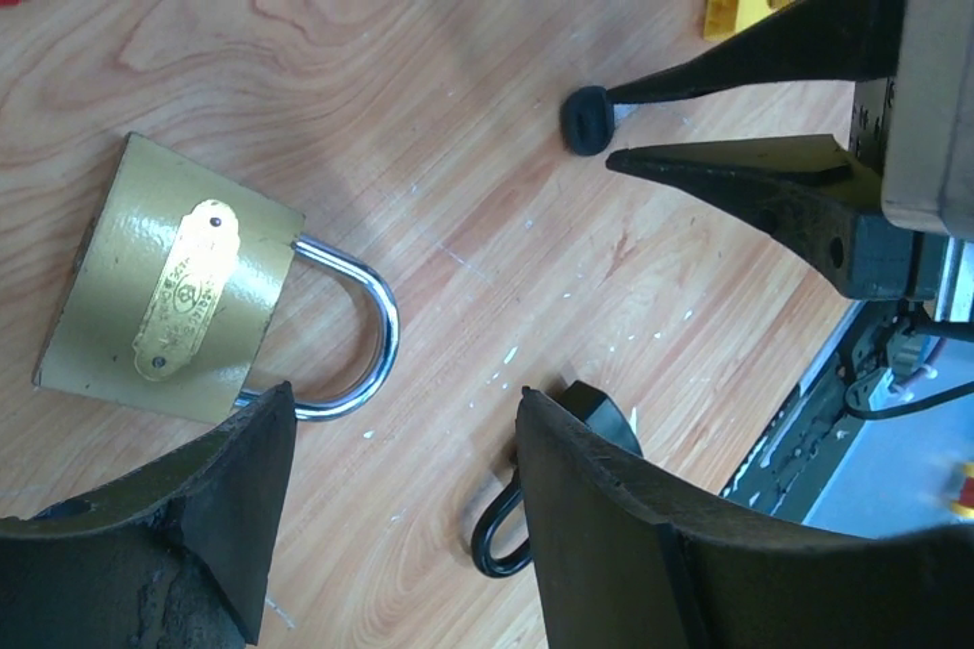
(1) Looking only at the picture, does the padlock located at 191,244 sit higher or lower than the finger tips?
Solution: The padlock located at 191,244 is higher in the picture.
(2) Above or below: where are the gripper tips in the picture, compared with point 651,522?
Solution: The gripper tips appear above point 651,522 in the picture.
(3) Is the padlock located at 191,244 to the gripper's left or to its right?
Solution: That's left.
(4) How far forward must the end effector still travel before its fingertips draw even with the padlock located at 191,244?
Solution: 3.2 centimetres.
